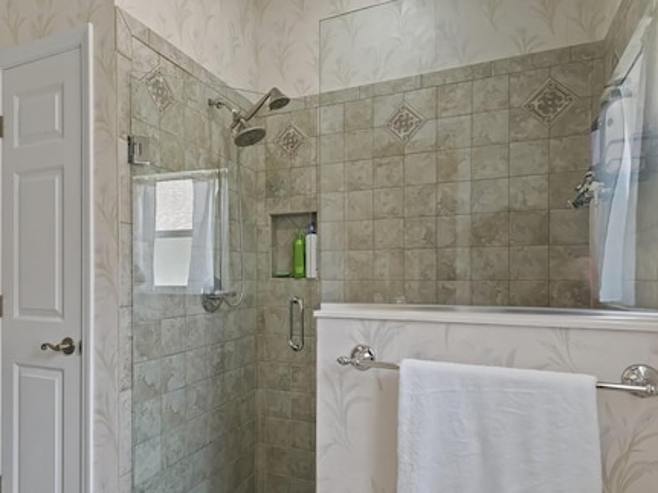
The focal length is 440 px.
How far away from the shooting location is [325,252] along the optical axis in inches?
60.0

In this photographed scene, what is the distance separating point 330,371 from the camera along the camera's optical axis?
1.25 metres

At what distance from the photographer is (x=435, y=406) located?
3.53ft

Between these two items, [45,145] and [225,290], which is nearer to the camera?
[45,145]

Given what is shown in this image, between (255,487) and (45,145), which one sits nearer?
(45,145)

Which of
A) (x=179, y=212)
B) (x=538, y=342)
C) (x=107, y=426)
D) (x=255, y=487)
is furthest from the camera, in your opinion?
(x=255, y=487)

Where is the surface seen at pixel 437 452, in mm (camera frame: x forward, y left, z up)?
(1067, -266, -513)

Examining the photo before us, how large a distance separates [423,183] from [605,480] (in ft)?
3.28

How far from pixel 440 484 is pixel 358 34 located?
4.69ft

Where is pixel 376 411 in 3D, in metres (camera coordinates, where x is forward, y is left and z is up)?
(1.20, -0.13, -0.46)

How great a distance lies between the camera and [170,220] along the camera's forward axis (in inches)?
70.3

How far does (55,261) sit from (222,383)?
910 mm

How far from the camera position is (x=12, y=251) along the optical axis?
1706 millimetres

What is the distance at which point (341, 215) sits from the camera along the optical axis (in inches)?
61.5

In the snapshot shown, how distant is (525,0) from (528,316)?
1113 millimetres

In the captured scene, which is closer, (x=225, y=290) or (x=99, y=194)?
(x=99, y=194)

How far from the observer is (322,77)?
1.59 metres

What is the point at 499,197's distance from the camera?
1.52 metres

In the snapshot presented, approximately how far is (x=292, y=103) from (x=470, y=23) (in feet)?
3.13

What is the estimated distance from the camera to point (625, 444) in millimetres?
1021

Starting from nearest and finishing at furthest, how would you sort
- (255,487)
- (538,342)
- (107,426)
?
(538,342) → (107,426) → (255,487)

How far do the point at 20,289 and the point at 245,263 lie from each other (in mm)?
972

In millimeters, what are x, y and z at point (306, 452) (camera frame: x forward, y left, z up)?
(2181, 122, -1078)
